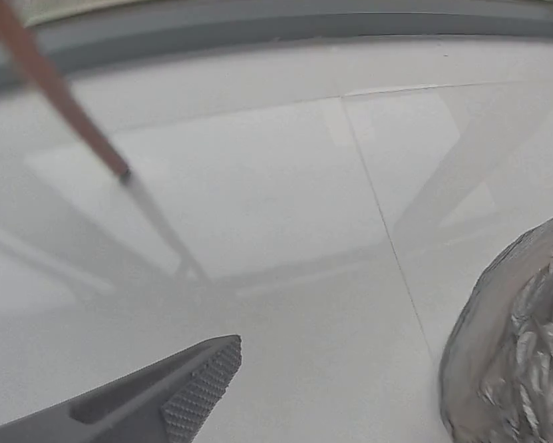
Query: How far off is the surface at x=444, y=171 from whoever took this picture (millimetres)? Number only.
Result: 455
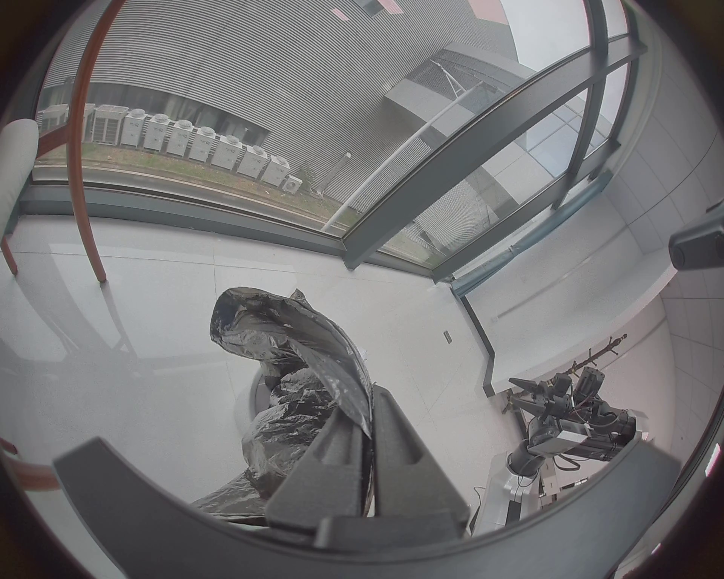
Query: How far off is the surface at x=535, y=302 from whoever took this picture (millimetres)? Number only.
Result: 2148
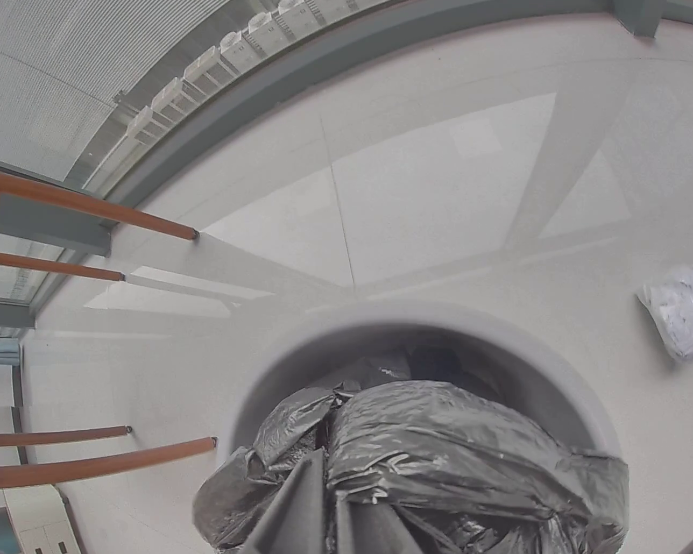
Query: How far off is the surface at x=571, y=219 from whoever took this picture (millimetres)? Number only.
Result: 300
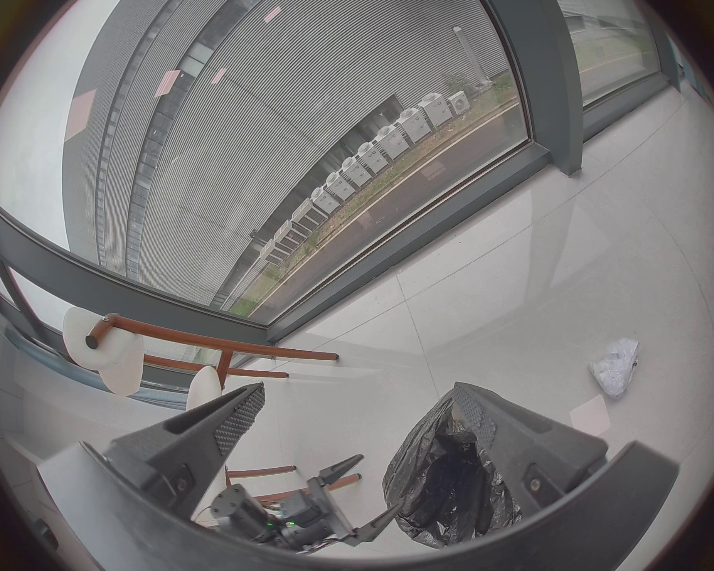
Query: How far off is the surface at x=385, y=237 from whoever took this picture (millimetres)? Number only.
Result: 681
